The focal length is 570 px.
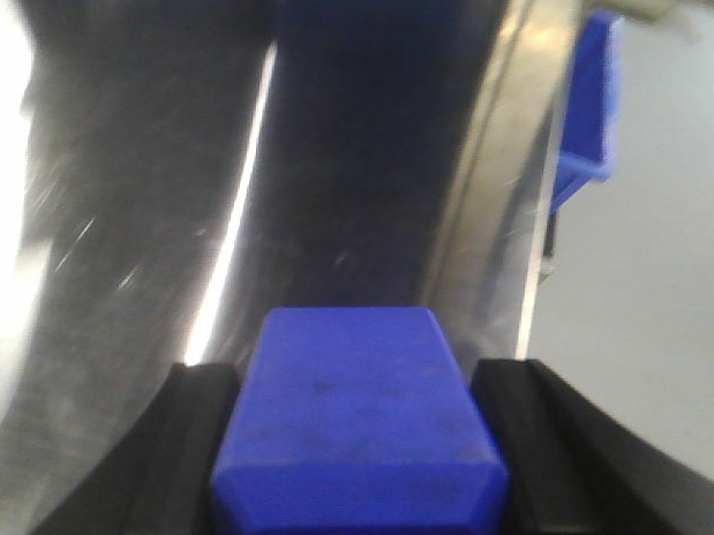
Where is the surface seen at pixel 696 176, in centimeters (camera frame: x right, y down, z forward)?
(79.3, -21.3, 134.2)

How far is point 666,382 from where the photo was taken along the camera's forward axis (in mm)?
1091

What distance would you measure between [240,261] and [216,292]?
0.063ft

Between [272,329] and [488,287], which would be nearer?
[272,329]

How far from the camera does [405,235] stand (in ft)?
0.95

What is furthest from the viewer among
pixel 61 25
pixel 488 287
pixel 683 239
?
pixel 683 239

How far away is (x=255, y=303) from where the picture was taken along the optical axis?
0.27 metres

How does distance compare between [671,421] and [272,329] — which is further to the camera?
[671,421]

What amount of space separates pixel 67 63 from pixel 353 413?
1.077 ft

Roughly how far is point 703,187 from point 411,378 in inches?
58.39

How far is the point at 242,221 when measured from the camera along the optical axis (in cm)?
29.0

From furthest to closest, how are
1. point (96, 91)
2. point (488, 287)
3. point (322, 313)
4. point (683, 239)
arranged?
point (683, 239)
point (96, 91)
point (488, 287)
point (322, 313)

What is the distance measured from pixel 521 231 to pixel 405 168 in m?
0.07

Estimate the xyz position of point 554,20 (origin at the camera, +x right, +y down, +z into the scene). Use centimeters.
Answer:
(12.8, -16.1, 36.8)

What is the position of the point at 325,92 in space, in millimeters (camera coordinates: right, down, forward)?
(-18, -103, 333)

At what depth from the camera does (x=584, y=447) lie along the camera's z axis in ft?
0.26

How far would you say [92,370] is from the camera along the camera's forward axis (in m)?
0.25

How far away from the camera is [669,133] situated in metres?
1.42

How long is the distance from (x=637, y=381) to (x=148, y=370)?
1040 mm

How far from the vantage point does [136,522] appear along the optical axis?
70mm

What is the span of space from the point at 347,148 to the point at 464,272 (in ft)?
0.32

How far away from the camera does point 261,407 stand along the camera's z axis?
3.55 inches

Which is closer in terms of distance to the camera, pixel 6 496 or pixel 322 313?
pixel 322 313
